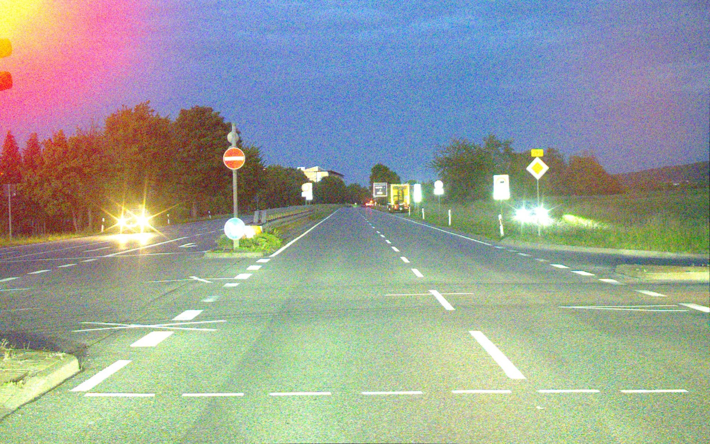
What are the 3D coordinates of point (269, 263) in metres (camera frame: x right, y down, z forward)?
(-1.94, 1.08, 29.70)

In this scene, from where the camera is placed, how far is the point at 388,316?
668 inches

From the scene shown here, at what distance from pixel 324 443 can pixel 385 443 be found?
0.39 metres

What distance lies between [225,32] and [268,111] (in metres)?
2.45

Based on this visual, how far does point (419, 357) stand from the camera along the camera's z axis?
12.4 meters

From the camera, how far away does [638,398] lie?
999cm

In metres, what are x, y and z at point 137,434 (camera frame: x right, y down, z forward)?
(-1.42, 1.42, 8.36)

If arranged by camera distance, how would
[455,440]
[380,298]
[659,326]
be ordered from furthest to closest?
[380,298] → [659,326] → [455,440]

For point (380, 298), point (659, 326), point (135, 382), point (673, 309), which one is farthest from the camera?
point (380, 298)

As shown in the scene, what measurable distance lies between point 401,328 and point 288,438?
7270mm

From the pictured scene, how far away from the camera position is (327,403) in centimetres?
954

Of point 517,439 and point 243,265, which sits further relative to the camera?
point 243,265

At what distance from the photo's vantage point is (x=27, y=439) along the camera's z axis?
8222 millimetres

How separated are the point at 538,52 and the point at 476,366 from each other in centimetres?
3498

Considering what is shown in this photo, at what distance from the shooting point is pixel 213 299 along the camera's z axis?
19.8 m

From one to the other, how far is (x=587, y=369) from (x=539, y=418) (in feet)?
8.75

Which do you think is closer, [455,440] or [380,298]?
[455,440]

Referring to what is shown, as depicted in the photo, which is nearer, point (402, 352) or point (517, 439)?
point (517, 439)

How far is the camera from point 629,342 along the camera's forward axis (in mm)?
13998

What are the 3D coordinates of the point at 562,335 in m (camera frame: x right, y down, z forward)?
(2.42, 1.35, 14.59)

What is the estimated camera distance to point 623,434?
831cm

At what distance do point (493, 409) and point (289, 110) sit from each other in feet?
86.5

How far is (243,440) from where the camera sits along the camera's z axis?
812 cm
